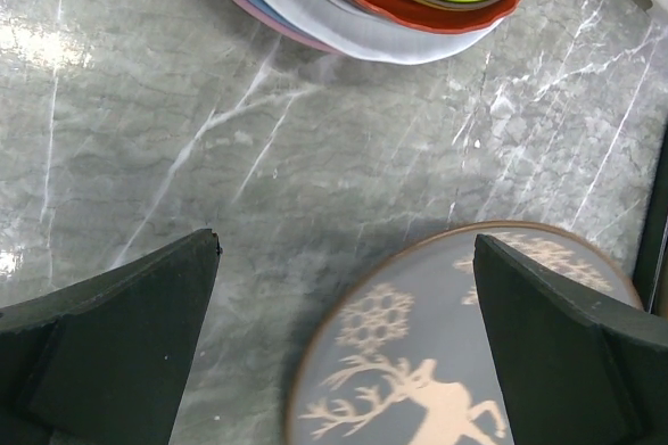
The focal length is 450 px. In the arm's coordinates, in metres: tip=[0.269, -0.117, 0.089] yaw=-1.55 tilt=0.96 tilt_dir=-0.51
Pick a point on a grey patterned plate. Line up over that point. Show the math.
Grey patterned plate: pixel (398, 385)
Going straight down, the gripper lands at: (253, 212)
Gap right in the image ~ 0.071 m
Gap up in the image ~ -0.097 m
Image right, in the arm's axes = (cos(yaw), sin(yaw)) = (cos(-1.55), sin(-1.55)) = (0.021, -1.000)
Image up, in the arm's axes = (-sin(yaw), cos(yaw)) = (1.000, 0.021)
Move = gap right * image right + gap up * image up = 0.071 * (0.021, -1.000) + (-0.097) * (1.000, 0.021) = (-0.096, -0.073) m
Target = tip + move = (0.269, -0.117) + (-0.096, -0.073) = (0.173, -0.190) m
Length of the move = sqrt((-0.096)**2 + (-0.073)**2) = 0.121 m
Lined up to begin with (within 0.02 m)? 0.121 >= 0.02, so no
